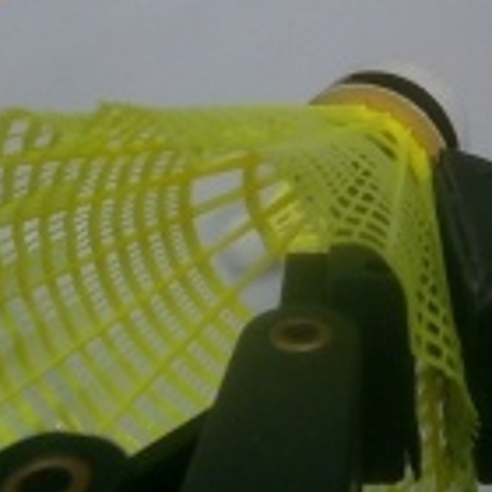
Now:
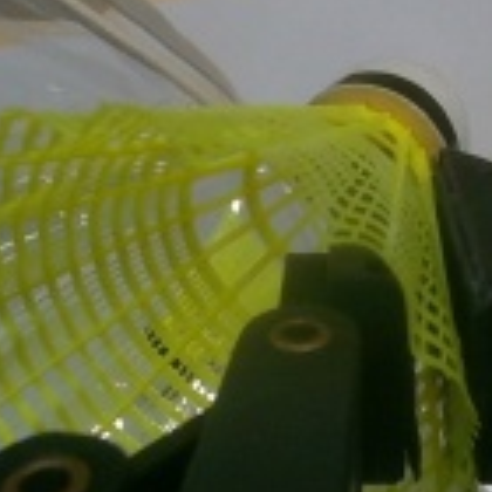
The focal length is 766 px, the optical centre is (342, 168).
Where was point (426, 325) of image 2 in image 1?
on the gripper
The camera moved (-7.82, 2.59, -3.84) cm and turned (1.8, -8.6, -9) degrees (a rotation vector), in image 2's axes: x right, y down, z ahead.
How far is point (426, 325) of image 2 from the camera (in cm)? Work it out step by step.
Match in image 1: it moves with the camera, so can't triangulate
Depth ~ 8.8 cm
